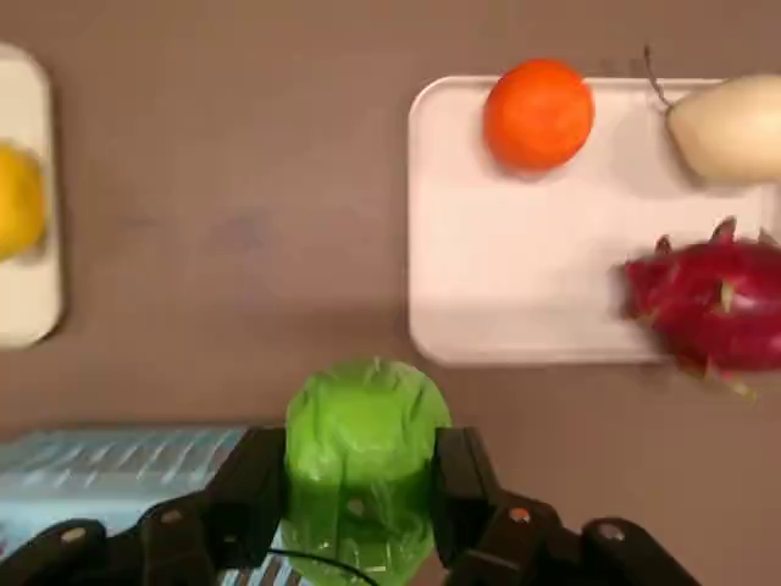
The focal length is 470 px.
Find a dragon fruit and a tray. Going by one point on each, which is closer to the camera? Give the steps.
Dragon fruit: at (712, 305), depth ≈ 30.6 cm
Tray: at (537, 287), depth ≈ 38.2 cm
Compare the depths: 30.6 < 38.2
Answer: dragon fruit
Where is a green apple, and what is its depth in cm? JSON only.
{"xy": [364, 454], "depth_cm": 12.1}
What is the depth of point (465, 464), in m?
0.118
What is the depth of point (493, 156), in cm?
37.1
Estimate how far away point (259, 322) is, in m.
0.377
